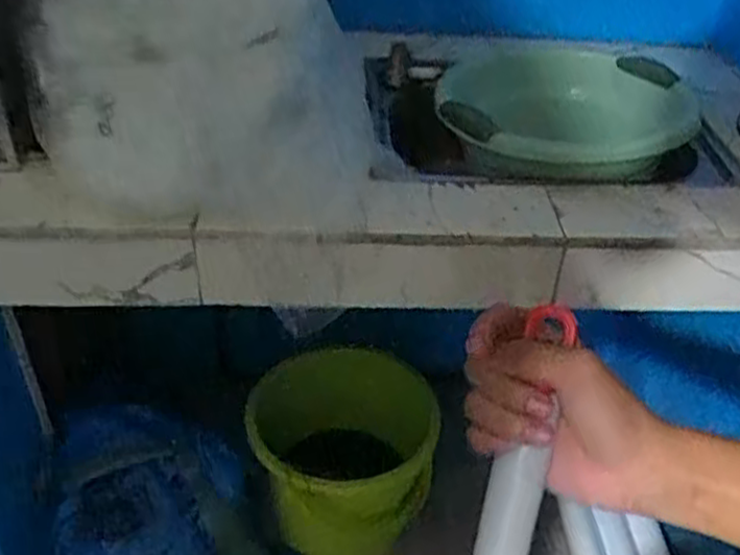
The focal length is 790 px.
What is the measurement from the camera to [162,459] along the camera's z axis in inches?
46.09

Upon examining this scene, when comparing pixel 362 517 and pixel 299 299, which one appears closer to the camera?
pixel 299 299

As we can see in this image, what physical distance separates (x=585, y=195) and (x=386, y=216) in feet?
0.831

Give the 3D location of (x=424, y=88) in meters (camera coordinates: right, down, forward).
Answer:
(0.079, -0.273, 1.131)

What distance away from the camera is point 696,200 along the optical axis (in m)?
0.944

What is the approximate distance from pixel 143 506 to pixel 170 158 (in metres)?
0.596

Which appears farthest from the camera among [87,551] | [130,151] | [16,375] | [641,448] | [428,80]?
[87,551]

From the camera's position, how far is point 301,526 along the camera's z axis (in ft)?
4.336

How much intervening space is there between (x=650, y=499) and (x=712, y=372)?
600 millimetres

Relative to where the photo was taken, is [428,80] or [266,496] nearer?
[428,80]

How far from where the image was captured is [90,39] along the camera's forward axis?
727mm

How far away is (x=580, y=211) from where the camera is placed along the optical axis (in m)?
0.926

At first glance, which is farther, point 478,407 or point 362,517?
point 362,517

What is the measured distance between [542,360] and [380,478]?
0.922 meters

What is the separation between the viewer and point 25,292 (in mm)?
853

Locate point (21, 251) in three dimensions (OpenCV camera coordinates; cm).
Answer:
(-36.1, -2.7, 83.1)

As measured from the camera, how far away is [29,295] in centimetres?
85.7

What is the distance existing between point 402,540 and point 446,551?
0.093m

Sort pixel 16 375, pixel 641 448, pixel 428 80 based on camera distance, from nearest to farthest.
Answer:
pixel 641 448 → pixel 16 375 → pixel 428 80

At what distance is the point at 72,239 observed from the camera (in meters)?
0.837

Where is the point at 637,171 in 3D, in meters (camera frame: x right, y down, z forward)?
(0.341, -0.135, 0.989)

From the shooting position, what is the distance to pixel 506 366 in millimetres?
409

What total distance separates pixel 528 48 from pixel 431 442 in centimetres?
65.9
